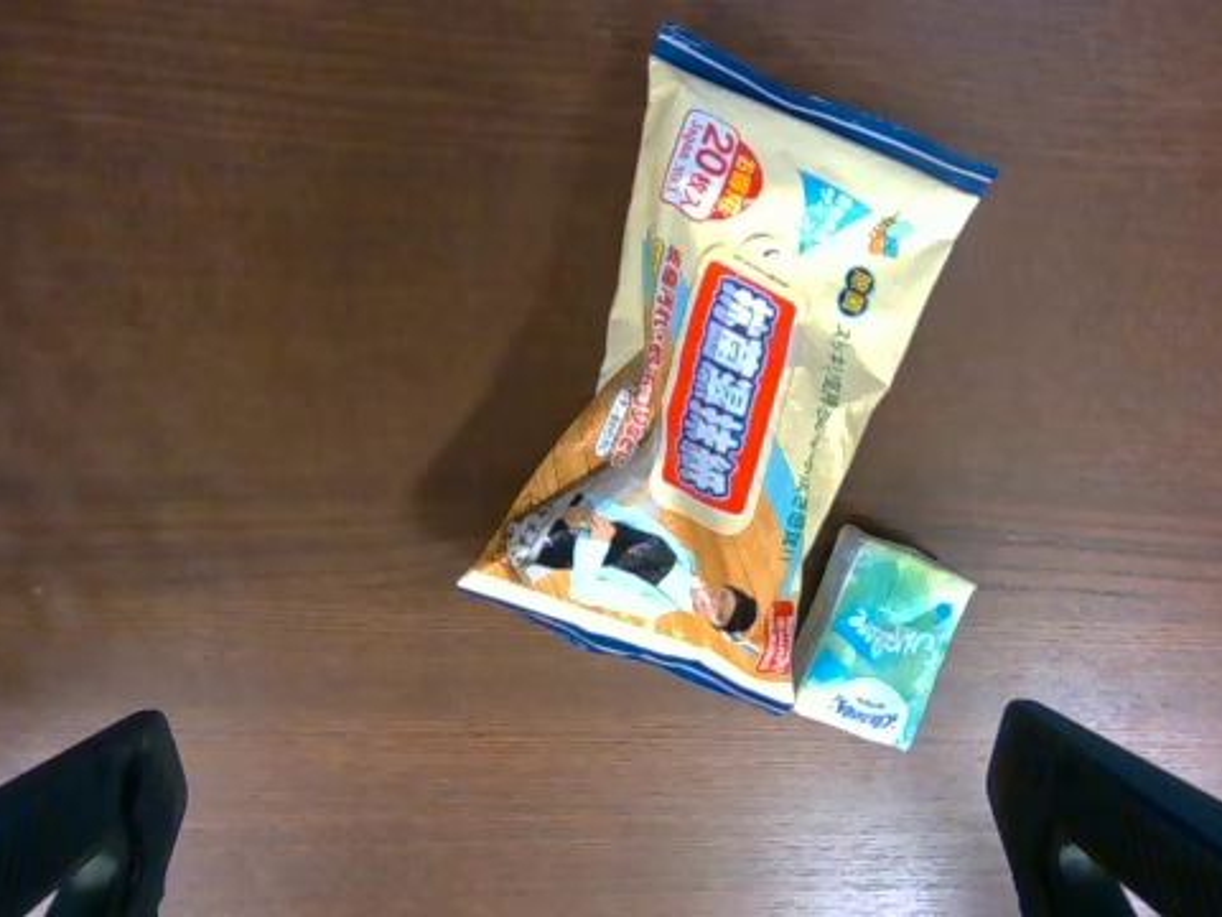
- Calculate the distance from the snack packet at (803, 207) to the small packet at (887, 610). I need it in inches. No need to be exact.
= 6
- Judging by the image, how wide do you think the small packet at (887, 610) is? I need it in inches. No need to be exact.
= 2
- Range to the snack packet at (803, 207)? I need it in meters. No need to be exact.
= 0.30
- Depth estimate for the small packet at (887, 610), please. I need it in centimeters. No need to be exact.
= 32
